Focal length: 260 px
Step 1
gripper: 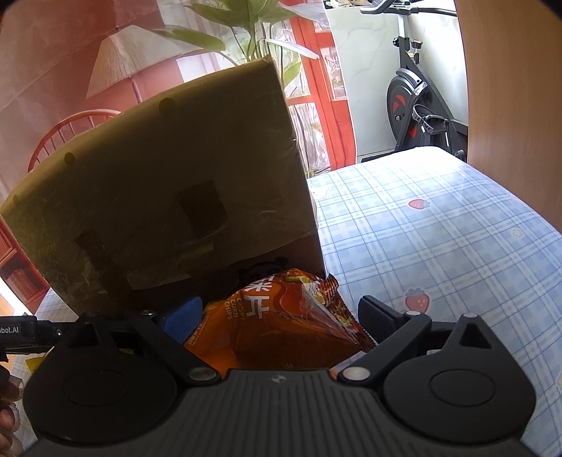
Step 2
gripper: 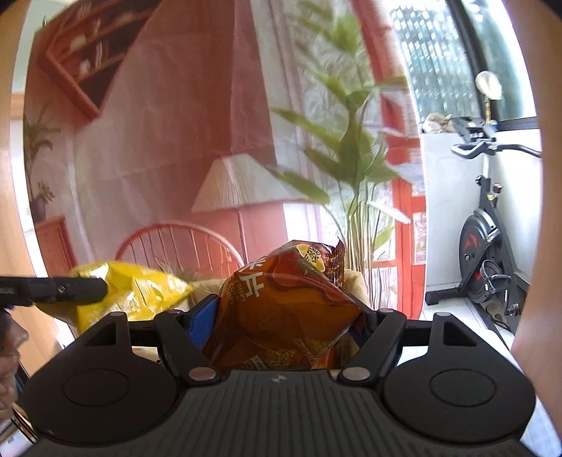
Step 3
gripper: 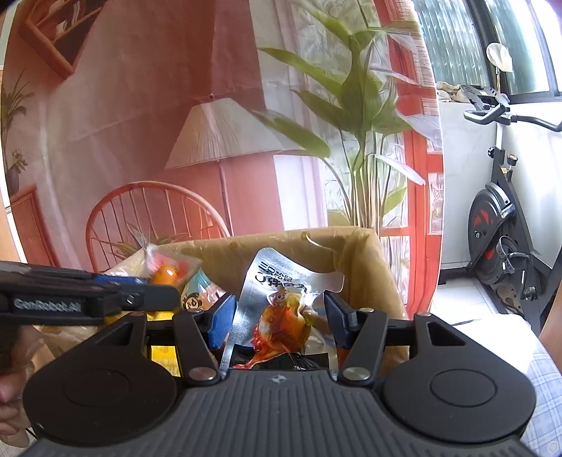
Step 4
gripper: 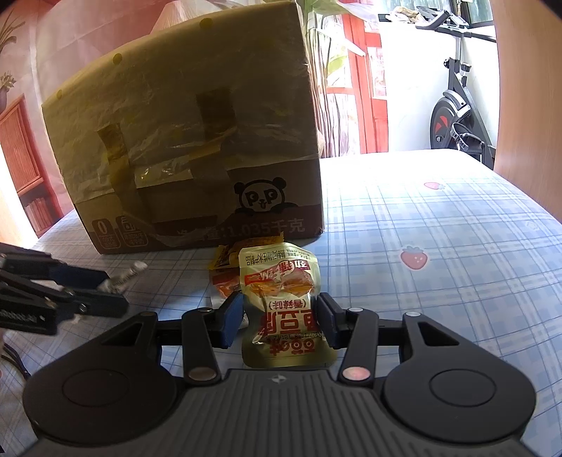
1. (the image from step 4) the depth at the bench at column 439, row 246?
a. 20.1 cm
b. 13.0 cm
a
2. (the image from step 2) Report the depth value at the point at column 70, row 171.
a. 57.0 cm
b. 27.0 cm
a
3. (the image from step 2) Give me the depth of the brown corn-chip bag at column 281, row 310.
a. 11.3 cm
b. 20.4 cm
a
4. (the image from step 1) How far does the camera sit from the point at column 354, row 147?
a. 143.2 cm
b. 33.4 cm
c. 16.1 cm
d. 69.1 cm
d
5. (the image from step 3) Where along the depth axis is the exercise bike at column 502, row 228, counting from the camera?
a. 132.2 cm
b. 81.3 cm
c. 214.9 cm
b
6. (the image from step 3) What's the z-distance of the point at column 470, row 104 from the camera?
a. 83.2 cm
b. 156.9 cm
a
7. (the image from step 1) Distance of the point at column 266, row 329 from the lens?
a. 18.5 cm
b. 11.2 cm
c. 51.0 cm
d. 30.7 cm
b
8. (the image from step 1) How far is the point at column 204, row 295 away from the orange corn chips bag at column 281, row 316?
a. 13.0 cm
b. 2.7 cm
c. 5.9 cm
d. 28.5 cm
a
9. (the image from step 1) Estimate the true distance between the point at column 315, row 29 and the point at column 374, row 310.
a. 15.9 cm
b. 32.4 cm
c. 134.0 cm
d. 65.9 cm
d
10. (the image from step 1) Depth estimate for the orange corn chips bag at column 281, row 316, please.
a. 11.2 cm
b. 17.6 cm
a
